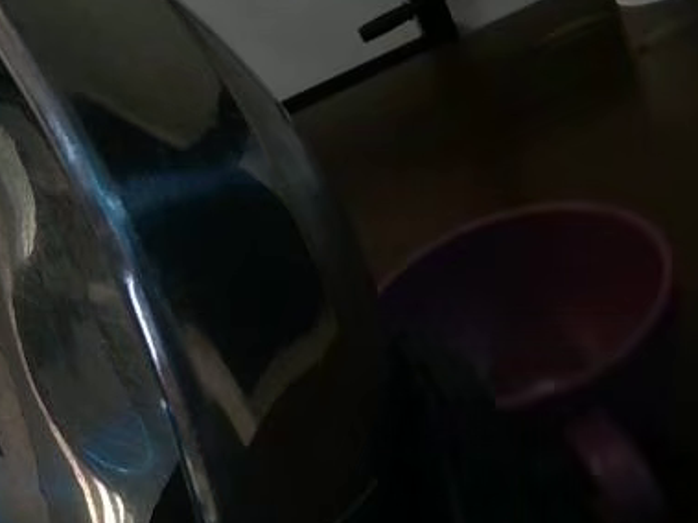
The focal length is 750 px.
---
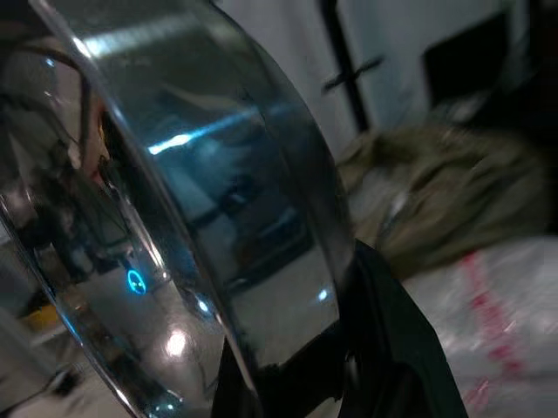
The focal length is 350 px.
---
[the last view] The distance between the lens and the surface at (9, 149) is 16.9 cm.
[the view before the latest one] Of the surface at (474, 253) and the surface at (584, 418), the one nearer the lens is the surface at (584, 418).
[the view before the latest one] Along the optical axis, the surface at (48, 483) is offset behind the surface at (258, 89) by 9.7 cm.
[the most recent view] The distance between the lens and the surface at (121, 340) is 19.7 cm.
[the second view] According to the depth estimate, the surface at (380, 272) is 7.3 cm from the camera.
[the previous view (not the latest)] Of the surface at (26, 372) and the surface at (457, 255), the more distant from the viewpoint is the surface at (457, 255).
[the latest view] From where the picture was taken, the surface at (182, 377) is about 17.6 cm away.
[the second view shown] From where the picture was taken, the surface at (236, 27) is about 7.4 cm away.
